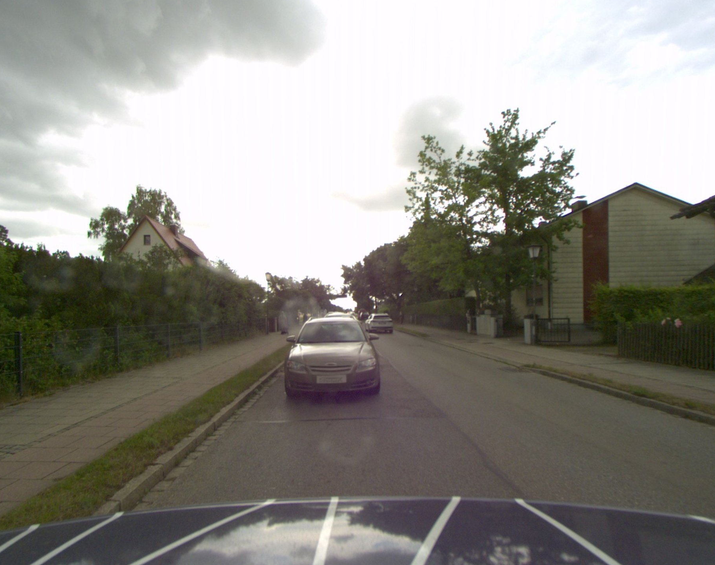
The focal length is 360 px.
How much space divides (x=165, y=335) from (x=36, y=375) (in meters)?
4.52

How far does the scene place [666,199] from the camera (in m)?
22.7

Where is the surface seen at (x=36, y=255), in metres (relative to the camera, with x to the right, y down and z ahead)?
(-7.98, -0.68, 8.53)

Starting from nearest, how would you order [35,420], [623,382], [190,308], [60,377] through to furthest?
[35,420]
[60,377]
[623,382]
[190,308]

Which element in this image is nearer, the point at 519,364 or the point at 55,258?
the point at 55,258

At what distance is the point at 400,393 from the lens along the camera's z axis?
7.16 meters

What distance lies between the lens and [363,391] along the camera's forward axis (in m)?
5.94

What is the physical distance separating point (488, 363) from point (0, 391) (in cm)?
1152

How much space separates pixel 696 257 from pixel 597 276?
5.77 meters

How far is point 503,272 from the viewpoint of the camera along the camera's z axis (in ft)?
67.2

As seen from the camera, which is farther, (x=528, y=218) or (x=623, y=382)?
(x=528, y=218)

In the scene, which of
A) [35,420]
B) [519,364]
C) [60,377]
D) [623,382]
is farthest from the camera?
[519,364]

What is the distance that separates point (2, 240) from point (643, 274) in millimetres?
53181

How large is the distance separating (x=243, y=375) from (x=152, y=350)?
2773 millimetres

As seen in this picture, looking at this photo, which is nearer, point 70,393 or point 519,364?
point 70,393

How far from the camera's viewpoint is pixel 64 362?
6.49m

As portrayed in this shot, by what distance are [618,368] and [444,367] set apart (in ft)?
14.3

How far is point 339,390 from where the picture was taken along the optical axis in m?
5.58

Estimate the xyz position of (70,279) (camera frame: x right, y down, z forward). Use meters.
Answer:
(-6.73, -0.07, 8.01)

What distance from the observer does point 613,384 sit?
25.2ft

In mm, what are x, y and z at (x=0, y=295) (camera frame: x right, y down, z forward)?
(-7090, 260, 6682)

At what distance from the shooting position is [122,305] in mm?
8364

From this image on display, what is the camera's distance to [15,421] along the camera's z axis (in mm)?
4729
